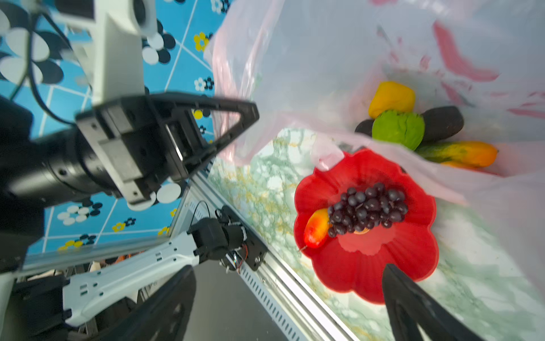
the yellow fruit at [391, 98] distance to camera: 321 mm.
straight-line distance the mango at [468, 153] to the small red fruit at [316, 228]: 261 mm.
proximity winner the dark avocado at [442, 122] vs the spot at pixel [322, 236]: The dark avocado at [442, 122].
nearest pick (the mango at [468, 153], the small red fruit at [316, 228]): The mango.
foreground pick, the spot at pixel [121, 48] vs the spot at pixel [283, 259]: The spot at pixel [121, 48].
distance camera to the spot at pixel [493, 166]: 291 mm.
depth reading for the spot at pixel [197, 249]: 416 mm.
